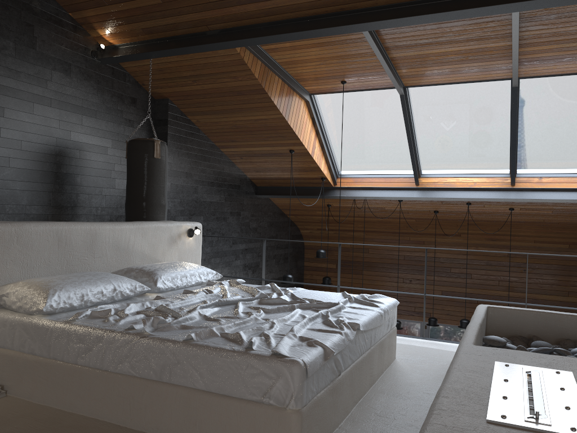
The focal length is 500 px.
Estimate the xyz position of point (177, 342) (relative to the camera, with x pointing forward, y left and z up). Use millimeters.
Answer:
(2237, 498, -568)

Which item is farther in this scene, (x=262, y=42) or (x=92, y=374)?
(x=262, y=42)

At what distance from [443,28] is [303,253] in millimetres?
6405

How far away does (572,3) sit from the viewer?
12.0 ft

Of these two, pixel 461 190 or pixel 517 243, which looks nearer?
pixel 461 190

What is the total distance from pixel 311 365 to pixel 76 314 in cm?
131

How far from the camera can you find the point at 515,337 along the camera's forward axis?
3.43 metres

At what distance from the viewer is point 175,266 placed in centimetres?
379

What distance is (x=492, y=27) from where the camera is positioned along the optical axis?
187 inches

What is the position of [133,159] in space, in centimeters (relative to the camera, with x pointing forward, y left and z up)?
(516, 160, 58)

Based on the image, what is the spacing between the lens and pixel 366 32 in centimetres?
479

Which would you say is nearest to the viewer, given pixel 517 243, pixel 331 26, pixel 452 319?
pixel 331 26

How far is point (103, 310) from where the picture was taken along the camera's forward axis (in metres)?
2.68

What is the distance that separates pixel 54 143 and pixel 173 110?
1780mm

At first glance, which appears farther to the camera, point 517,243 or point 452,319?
point 452,319

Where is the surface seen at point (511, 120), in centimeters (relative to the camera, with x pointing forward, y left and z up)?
(629, -281, 120)

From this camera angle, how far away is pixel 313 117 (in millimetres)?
7060

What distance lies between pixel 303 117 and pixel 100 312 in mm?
4694

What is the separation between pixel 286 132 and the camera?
21.7 feet

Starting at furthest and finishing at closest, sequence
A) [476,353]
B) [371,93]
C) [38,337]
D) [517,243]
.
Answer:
[517,243], [371,93], [38,337], [476,353]

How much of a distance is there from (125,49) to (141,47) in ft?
0.71

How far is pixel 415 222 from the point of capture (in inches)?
347

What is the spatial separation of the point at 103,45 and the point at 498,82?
15.1ft
